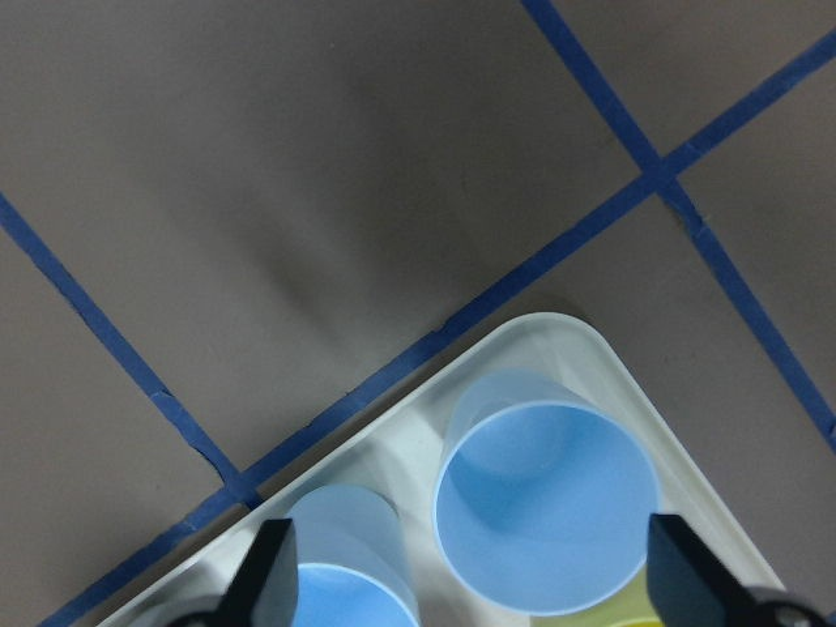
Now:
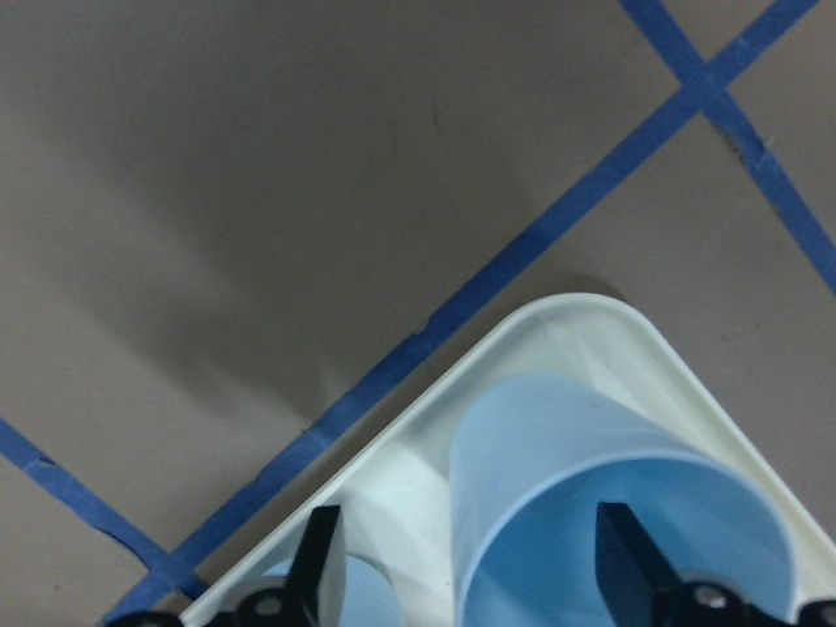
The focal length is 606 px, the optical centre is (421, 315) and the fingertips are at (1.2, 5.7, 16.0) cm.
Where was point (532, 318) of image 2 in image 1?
[519, 328]
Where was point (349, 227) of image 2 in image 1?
[395, 251]
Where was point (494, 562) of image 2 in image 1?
[465, 488]
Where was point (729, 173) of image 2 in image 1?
[675, 238]
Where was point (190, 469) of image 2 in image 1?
[264, 412]
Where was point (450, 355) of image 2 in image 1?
[458, 350]
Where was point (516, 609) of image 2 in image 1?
[480, 527]
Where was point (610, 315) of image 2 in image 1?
[577, 332]
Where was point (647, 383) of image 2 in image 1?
[602, 386]
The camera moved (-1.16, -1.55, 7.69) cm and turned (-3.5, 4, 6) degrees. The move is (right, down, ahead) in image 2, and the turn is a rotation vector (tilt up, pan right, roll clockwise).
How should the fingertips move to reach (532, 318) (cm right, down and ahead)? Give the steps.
In image 1: (519, 328)
Lens distortion: small
Without the rotation = (519, 328) rotated by (3.5, -4, -6) degrees = (475, 283)
Parallax in x = 475 - 532 = -57 px
Pixels from centre = 475 - 421 = 54 px
Depth = (focal length * move right - pixels from centre * move ahead) / parallax = (606 * (-1.16) - 54 * 7.69) / (-57) = (-702.96 - 415.26) / (-57) = -1118.22 / (-57) = 19.6 cm
Right of the camera = (x - centre x) * depth / focal length = (532 - 421) * 19.6 / 606 = 3.6 cm
Down from the camera = (y - centre y) * depth / focal length = (318 - 315) * 19.6 / 606 = 0.1 cm
From the fingertips = (right, down, depth) - fingertips = (3.6, 0.1, 19.6) - (1.2, 5.7, 16.0) = (2.4, -5.6, 3.6) cm
Between the fingers? no
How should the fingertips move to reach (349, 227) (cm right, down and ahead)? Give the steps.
In image 1: (395, 251)
Lens distortion: small
Without the rotation = (395, 251) rotated by (3.5, -4, -6) degrees = (343, 218)
Parallax in y = 218 - 227 = -9 px, too small to triangulate
Depth by eye: about 19.1 cm
Right of the camera = (x - centre x) * depth / focal length = (349 - 421) * 19.1 / 606 = -2.3 cm
Down from the camera = (y - centre y) * depth / focal length = (227 - 315) * 19.1 / 606 = -2.8 cm
From the fingertips = (right, down, depth) - fingertips = (-2.3, -2.8, 19.1) - (1.2, 5.7, 16.0) = (-3.5, -8.5, 3.1) cm
Between the fingers? no
